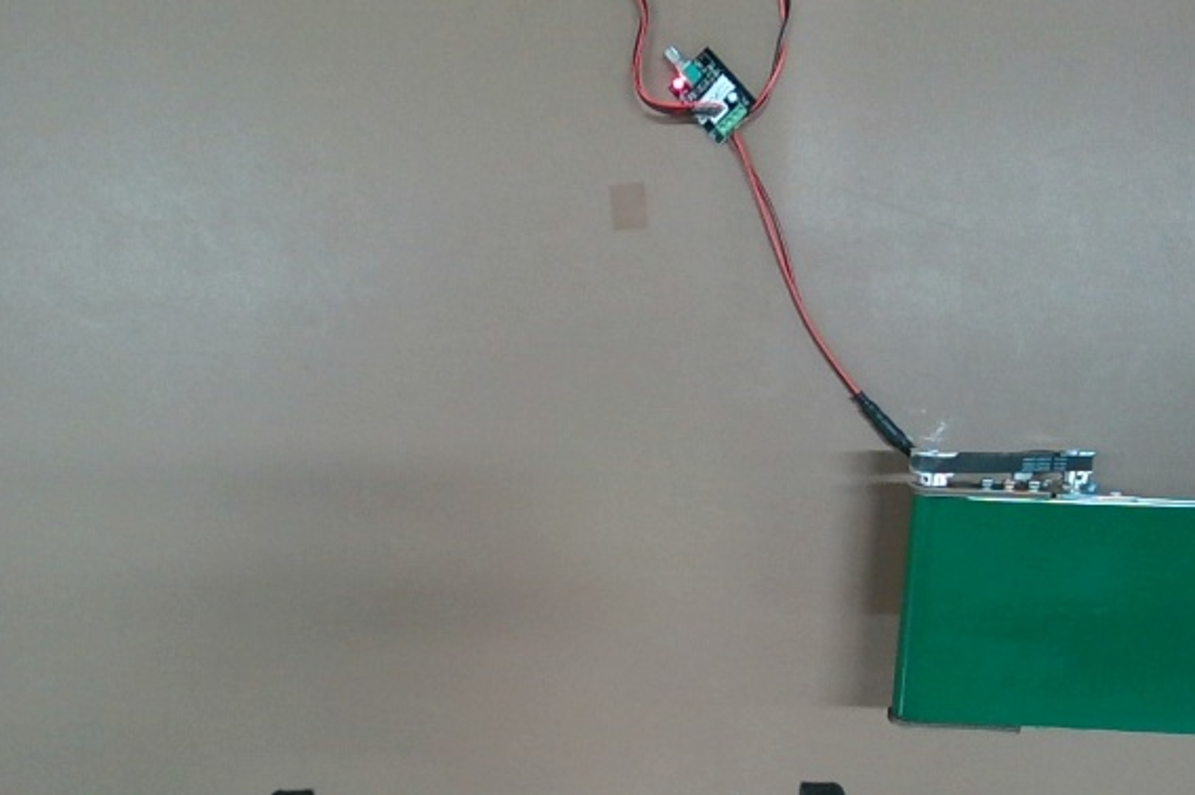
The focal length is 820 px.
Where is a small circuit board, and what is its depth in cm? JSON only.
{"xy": [703, 83], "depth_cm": 51.8}
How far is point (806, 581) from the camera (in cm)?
58.4
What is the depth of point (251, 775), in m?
0.645
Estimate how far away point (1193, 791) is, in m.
0.592
